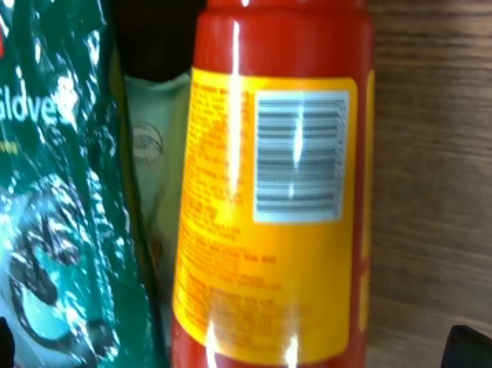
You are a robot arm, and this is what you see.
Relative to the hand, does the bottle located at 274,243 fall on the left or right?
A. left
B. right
B.
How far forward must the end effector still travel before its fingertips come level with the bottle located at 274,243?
18 millimeters
